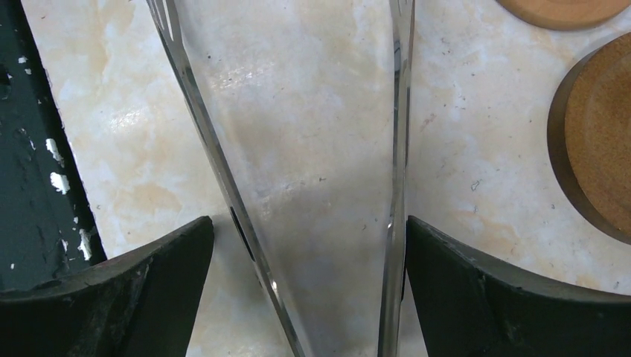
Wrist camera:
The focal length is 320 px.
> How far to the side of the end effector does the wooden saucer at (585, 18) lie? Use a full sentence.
In the left-right direction, the wooden saucer at (585, 18) is displaced from the claw by 14.0 cm right.
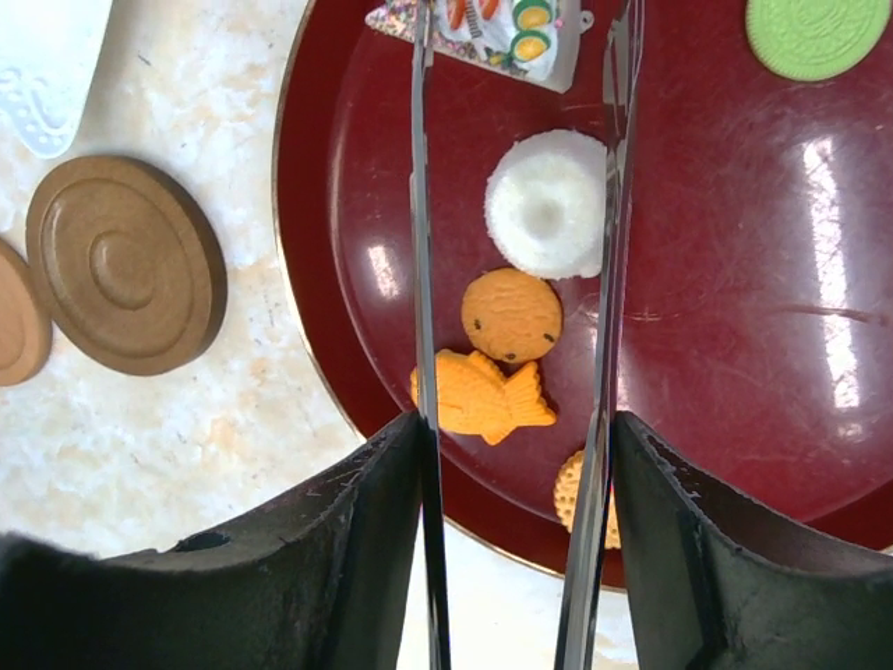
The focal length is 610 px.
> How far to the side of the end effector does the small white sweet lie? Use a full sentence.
In the left-right direction, the small white sweet is displaced from the claw by 0.8 cm right.
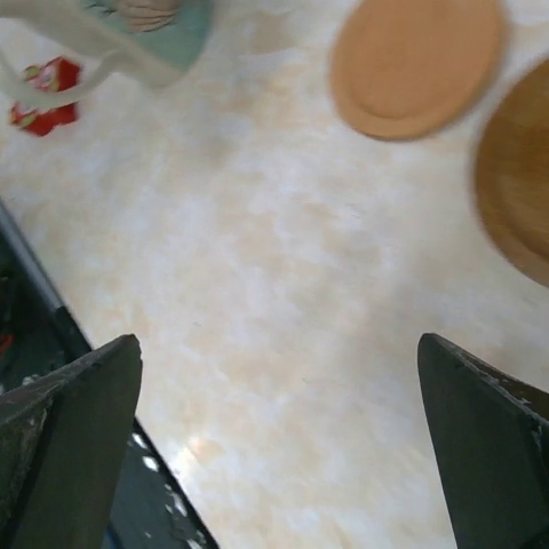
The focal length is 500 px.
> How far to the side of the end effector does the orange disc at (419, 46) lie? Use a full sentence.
In the left-right direction, the orange disc at (419, 46) is displaced from the claw by 6.7 cm right.
